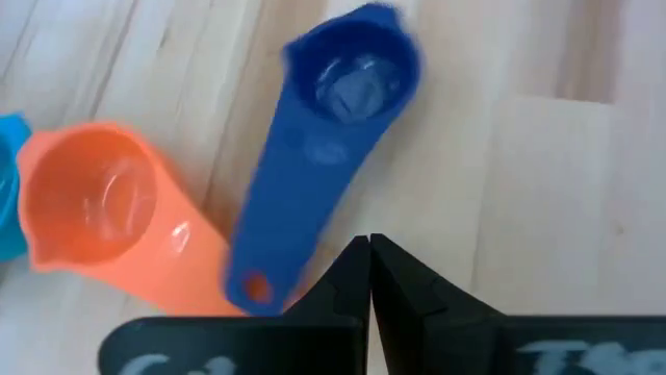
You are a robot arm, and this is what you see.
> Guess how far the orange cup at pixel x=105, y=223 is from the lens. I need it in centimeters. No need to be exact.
Around 15 cm.
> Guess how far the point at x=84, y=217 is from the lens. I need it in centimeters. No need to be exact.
Around 14 cm.
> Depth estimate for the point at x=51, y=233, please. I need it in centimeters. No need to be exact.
Around 13 cm.
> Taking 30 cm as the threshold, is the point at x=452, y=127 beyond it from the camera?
No.
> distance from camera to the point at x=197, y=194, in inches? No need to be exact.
Around 6 in.
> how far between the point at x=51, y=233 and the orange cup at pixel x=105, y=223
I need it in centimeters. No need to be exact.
Around 2 cm.
